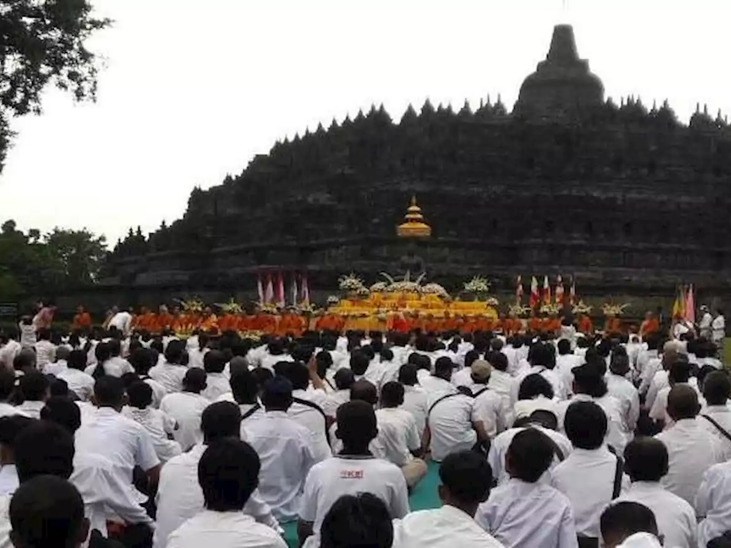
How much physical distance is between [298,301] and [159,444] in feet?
82.3

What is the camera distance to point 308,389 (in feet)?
35.6

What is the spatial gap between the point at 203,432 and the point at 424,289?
2285 centimetres

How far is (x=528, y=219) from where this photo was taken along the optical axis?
157 feet

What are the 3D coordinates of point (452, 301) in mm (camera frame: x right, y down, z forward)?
(2344, 729, 30225)

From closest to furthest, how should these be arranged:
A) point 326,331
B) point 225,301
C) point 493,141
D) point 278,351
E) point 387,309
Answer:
point 278,351 < point 326,331 < point 387,309 < point 225,301 < point 493,141

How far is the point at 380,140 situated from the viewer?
170 feet

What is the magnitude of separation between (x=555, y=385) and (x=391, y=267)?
2660 cm

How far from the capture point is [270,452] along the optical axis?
8.57 meters

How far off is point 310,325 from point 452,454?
69.1 feet

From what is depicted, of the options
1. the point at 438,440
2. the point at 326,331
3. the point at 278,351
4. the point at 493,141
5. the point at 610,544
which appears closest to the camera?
the point at 610,544

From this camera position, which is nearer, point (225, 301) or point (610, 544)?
point (610, 544)

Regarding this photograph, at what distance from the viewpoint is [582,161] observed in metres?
51.1

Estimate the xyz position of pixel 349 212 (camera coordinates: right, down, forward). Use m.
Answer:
(-0.66, -2.53, 46.47)

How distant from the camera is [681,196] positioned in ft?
168

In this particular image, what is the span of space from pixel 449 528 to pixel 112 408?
12.4ft

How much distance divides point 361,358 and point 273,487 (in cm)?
377

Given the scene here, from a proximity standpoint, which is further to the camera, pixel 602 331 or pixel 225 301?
pixel 225 301

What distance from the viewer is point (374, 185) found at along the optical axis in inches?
1923

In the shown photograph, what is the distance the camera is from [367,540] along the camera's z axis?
168 inches

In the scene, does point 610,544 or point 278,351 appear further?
point 278,351

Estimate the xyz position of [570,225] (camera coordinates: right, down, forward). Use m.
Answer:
(8.62, -2.05, 47.46)

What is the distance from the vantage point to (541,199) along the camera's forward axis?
48.9m
